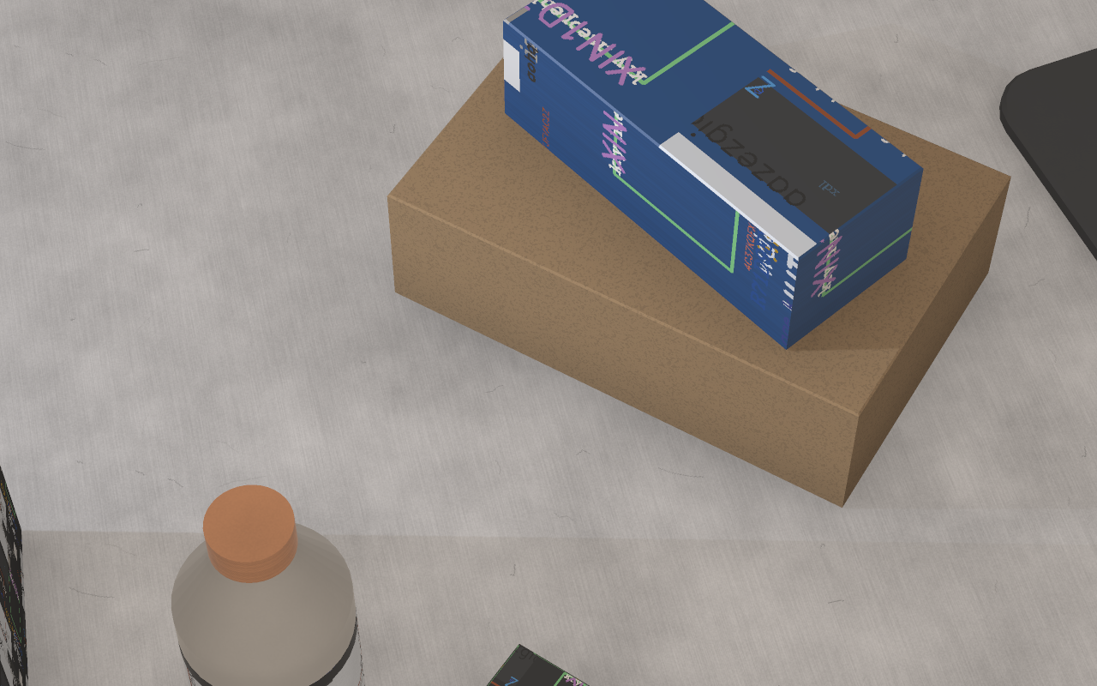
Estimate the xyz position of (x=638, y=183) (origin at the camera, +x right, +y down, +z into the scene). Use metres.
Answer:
(0.036, -0.063, 0.951)

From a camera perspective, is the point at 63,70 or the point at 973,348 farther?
the point at 63,70

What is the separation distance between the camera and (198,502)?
3.178 ft

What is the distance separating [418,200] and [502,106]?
6.2 centimetres

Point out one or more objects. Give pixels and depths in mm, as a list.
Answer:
- box (715, 152): 919 mm

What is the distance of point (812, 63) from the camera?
43.88 inches

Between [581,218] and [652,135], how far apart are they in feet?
0.207

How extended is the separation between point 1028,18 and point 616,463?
0.323m

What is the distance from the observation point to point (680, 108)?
933 millimetres

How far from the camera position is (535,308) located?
982 mm

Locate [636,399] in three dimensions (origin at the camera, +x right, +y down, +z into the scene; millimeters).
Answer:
(36, 23, 990)

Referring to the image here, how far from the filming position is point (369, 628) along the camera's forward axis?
93.4 cm

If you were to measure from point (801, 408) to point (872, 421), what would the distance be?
0.032 meters

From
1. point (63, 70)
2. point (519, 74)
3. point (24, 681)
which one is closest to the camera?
point (24, 681)

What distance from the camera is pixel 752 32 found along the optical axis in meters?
1.127

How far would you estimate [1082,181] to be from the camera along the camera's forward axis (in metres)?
1.058

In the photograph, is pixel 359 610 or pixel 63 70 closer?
pixel 359 610

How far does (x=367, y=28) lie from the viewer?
3.701 feet
